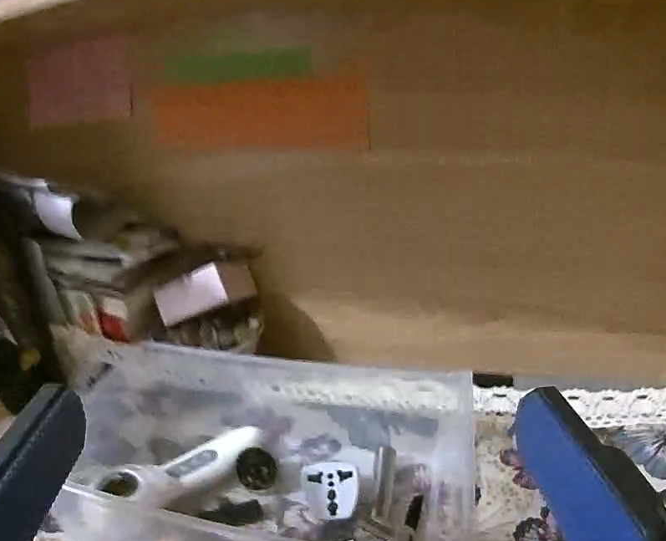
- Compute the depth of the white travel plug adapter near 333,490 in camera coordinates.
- 0.298 m
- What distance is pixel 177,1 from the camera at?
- 0.306 m
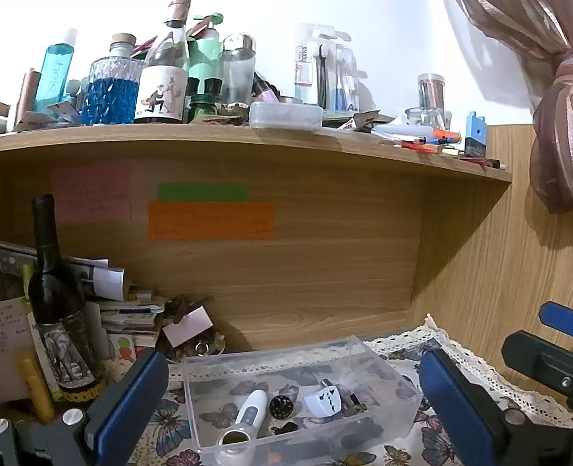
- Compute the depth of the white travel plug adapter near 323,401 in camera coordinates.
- 0.331 m
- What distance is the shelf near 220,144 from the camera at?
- 0.277 m
